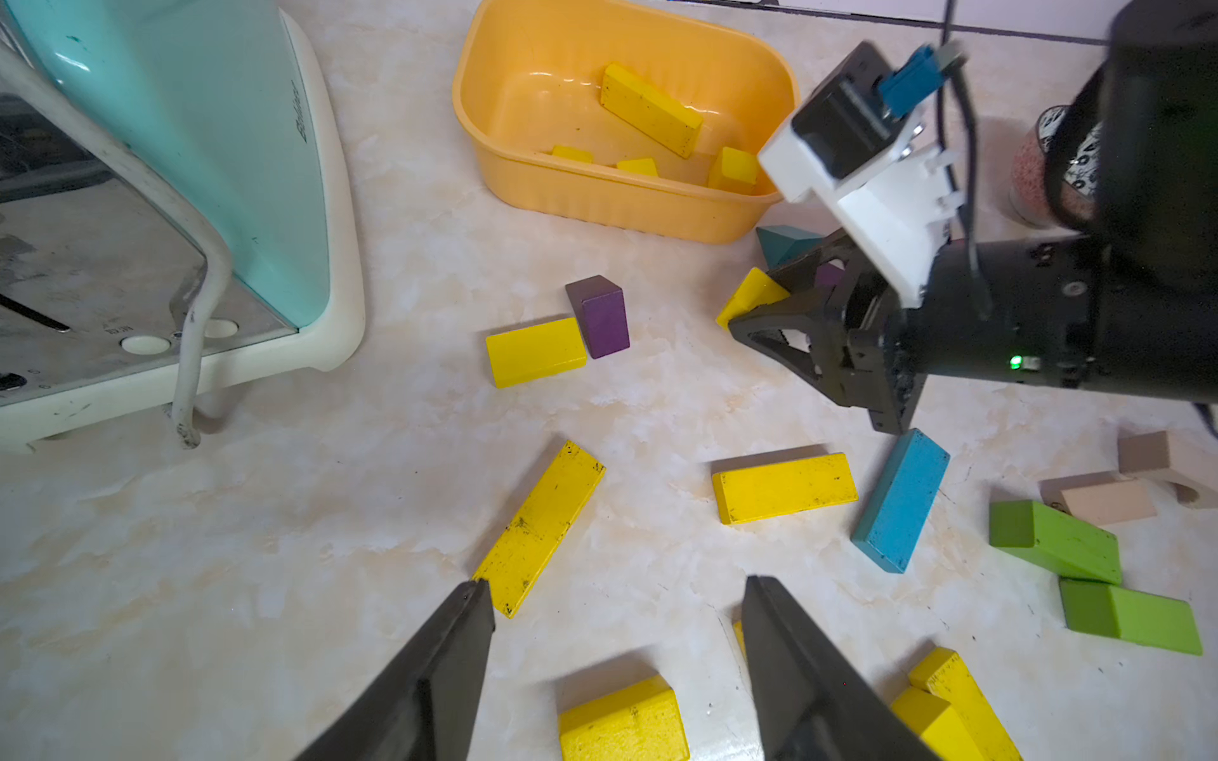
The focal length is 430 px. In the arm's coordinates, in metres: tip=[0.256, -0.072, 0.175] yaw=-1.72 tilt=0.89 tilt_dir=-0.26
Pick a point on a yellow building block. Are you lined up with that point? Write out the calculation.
Yellow building block: at (517, 559)
Where the gripper would land, going straight down: (575, 578)
Offset right in the image ≈ -0.033 m
Offset up in the image ≈ 0.009 m
Image right, in the arm's axes = (cos(yaw), sin(yaw)) = (cos(-1.72), sin(-1.72)) = (-0.149, -0.989)
Image up, in the arm's axes = (-sin(yaw), cos(yaw)) = (0.989, -0.149)
Move = offset right · image right + offset up · image up = -0.033 · (-0.149, -0.989) + 0.009 · (0.989, -0.149) = (0.014, 0.031) m
New position = tip + move = (0.256, -0.072) + (0.014, 0.031) = (0.270, -0.041) m
Distance to move = √(0.014² + 0.031²) = 0.034 m
Lined up (within 0.02 m)? 0.034 ≥ 0.02, so no
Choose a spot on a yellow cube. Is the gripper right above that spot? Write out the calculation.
Yellow cube: at (733, 170)
Where the gripper would land, going straight down: (575, 578)
Offset right in the image ≈ 0.111 m
Offset up in the image ≈ 0.271 m
Image right, in the arm's axes = (cos(yaw), sin(yaw)) = (cos(-1.72), sin(-1.72)) = (-0.149, -0.989)
Image up, in the arm's axes = (-sin(yaw), cos(yaw)) = (0.989, -0.149)
Move = offset right · image right + offset up · image up = 0.111 · (-0.149, -0.989) + 0.271 · (0.989, -0.149) = (0.251, -0.150) m
New position = tip + move = (0.256, -0.072) + (0.251, -0.150) = (0.507, -0.222) m
Distance to move = √(0.251² + (-0.150)²) = 0.292 m
Lined up (within 0.02 m)? 0.292 ≥ 0.02, so no
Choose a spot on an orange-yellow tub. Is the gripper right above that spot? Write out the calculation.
Orange-yellow tub: at (539, 51)
Where the gripper would land, going straight down: (575, 578)
Offset right in the image ≈ -0.046 m
Offset up in the image ≈ 0.374 m
Image right, in the arm's axes = (cos(yaw), sin(yaw)) = (cos(-1.72), sin(-1.72)) = (-0.149, -0.989)
Image up, in the arm's axes = (-sin(yaw), cos(yaw)) = (0.989, -0.149)
Move = offset right · image right + offset up · image up = -0.046 · (-0.149, -0.989) + 0.374 · (0.989, -0.149) = (0.377, -0.010) m
New position = tip + move = (0.256, -0.072) + (0.377, -0.010) = (0.633, -0.082) m
Distance to move = √(0.377² + (-0.010)²) = 0.377 m
Lined up (within 0.02 m)? 0.377 ≥ 0.02, so no
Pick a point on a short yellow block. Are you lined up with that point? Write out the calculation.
Short yellow block: at (653, 112)
Where the gripper would land, going straight down: (575, 578)
Offset right in the image ≈ 0.050 m
Offset up in the image ≈ 0.325 m
Image right, in the arm's axes = (cos(yaw), sin(yaw)) = (cos(-1.72), sin(-1.72)) = (-0.149, -0.989)
Image up, in the arm's axes = (-sin(yaw), cos(yaw)) = (0.989, -0.149)
Move = offset right · image right + offset up · image up = 0.050 · (-0.149, -0.989) + 0.325 · (0.989, -0.149) = (0.314, -0.098) m
New position = tip + move = (0.256, -0.072) + (0.314, -0.098) = (0.570, -0.170) m
Distance to move = √(0.314² + (-0.098)²) = 0.329 m
Lined up (within 0.02 m)? 0.329 ≥ 0.02, so no
